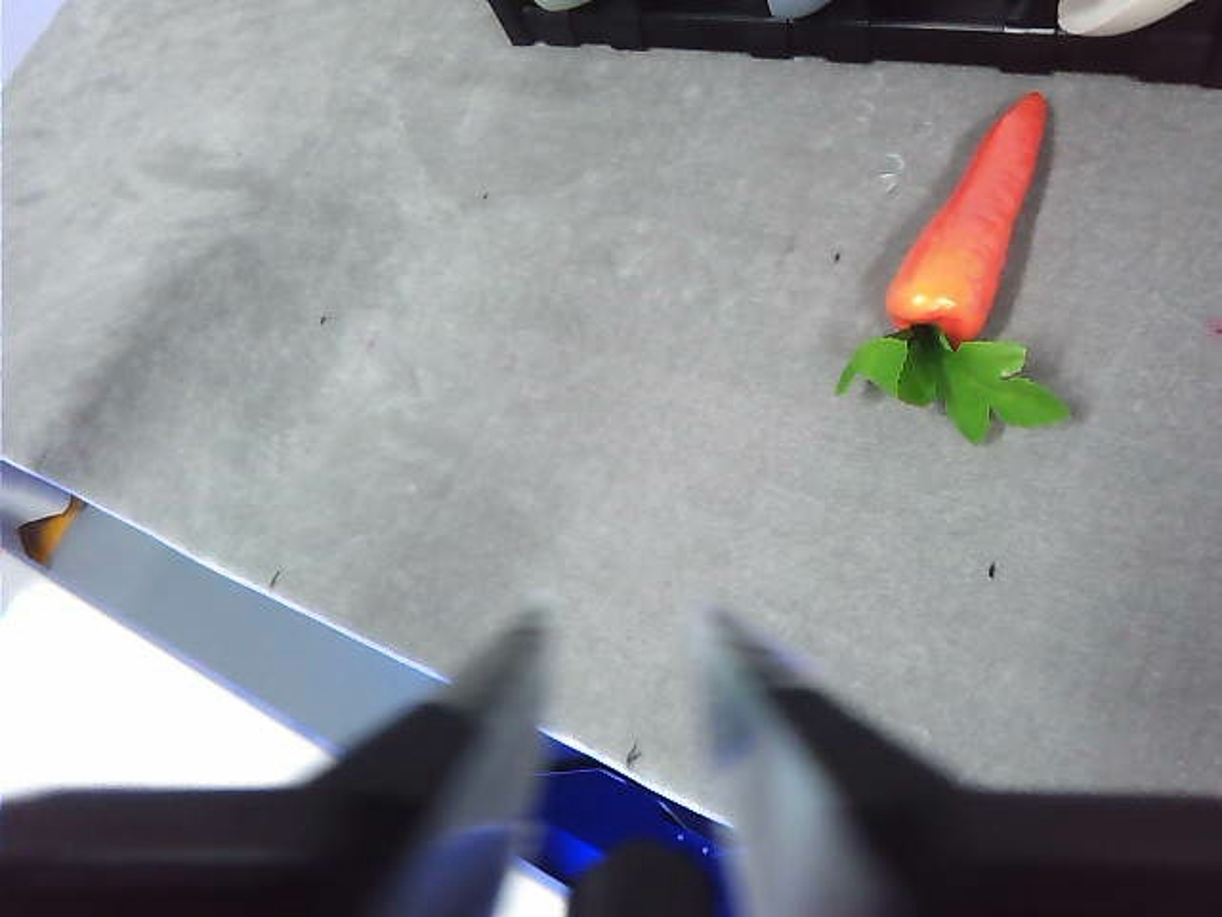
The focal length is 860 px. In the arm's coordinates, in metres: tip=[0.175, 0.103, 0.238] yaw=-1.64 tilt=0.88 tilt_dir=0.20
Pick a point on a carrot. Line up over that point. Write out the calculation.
Carrot: at (948, 277)
Spot straight below the gripper: (801, 785)
Offset right in the image ≈ 0.080 m
Offset up in the image ≈ 0.189 m
Image right, in the arm's axes = (cos(yaw), sin(yaw)) = (cos(-1.64), sin(-1.64)) = (-0.069, -0.998)
Image up, in the arm's axes = (-sin(yaw), cos(yaw)) = (0.998, -0.069)
Move = offset right × image right + offset up × image up = 0.080 × (-0.069, -0.998) + 0.189 × (0.998, -0.069) = (0.183, -0.093) m
Target = tip + move = (0.175, 0.103) + (0.183, -0.093) = (0.358, 0.010) m
Length of the move = √(0.183² + (-0.093)²) = 0.205 m
Lined up already (within 0.02 m)? 0.205 ≥ 0.02, so no
